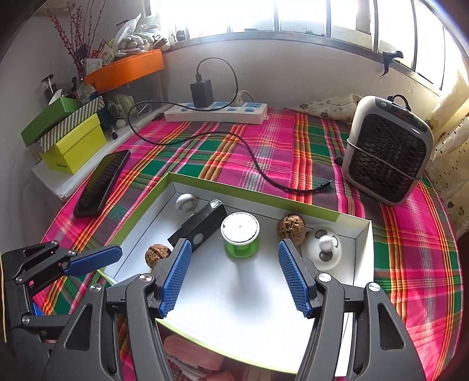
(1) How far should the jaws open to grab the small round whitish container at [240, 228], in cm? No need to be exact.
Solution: 3 cm
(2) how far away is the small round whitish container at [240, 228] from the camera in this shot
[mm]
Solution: About 155 mm from the camera.
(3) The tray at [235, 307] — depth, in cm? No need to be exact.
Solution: Roughly 14 cm.
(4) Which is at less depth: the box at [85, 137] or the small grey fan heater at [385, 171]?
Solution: The small grey fan heater is in front.
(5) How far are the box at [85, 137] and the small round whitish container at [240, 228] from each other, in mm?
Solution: Around 455 mm.
